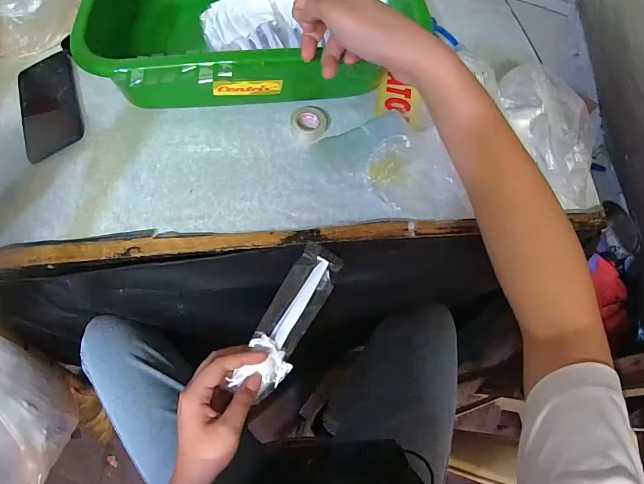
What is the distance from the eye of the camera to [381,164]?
0.434m

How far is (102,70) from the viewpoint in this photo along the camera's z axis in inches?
12.90

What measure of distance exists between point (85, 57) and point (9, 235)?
0.716ft

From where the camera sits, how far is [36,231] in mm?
382

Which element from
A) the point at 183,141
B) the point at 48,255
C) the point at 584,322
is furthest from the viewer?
the point at 183,141

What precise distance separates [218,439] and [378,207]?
28.4cm

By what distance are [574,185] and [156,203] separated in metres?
0.506

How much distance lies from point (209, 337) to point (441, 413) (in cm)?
36.9

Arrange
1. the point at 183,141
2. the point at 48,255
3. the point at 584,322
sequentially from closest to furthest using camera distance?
the point at 584,322, the point at 48,255, the point at 183,141

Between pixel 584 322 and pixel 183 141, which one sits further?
pixel 183 141

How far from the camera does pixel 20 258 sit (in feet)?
1.205

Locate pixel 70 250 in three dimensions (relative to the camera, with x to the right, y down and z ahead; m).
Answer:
(-0.270, 0.005, 0.386)

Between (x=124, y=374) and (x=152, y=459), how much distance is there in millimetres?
120

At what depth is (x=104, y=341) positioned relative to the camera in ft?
1.635

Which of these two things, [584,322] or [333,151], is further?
[333,151]

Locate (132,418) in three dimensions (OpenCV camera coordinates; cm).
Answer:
(-24.7, 22.4, 45.9)

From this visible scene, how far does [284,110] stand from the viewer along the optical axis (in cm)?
47.1

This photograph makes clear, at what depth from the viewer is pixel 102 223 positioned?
15.72 inches

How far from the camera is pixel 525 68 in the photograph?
45.5 cm

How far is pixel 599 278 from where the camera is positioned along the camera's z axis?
1.015 meters

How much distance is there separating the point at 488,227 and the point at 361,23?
0.176 m

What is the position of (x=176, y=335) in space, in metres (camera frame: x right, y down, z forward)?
(-0.218, 0.137, 0.579)
